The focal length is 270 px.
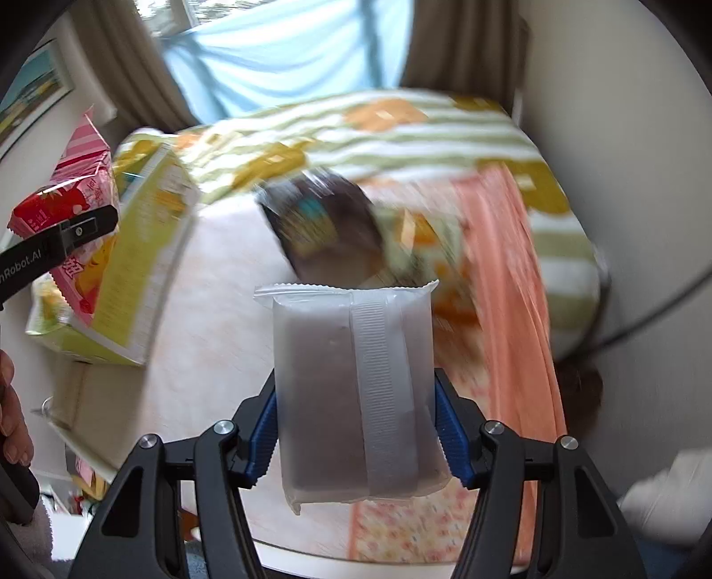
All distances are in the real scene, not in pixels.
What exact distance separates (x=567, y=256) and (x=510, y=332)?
370mm

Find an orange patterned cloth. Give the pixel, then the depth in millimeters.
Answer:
[507, 285], 215 millimeters

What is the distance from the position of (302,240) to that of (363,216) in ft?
0.199

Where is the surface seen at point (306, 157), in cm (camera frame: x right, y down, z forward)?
(-13.9, -41.4, 68.8)

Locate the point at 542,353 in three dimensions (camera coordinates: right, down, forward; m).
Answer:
(0.125, 0.033, 0.150)

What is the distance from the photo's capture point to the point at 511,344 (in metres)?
0.199

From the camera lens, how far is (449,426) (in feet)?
0.267

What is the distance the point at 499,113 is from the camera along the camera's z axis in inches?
27.86

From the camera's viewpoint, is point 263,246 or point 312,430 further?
point 263,246

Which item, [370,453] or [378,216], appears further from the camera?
[378,216]

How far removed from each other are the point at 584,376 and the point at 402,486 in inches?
29.73

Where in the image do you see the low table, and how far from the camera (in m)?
[214, 312], 0.268 m

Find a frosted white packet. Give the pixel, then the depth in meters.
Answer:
[352, 392], 0.088 meters

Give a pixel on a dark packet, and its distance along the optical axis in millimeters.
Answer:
(329, 223), 227 millimeters

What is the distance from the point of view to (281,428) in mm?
89

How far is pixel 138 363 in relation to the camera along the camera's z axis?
0.236m

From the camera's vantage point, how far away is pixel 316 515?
16.7cm

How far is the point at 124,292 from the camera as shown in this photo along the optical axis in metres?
0.213

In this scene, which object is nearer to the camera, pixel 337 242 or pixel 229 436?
pixel 229 436

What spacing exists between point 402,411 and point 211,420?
0.211 meters

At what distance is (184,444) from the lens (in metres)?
0.065
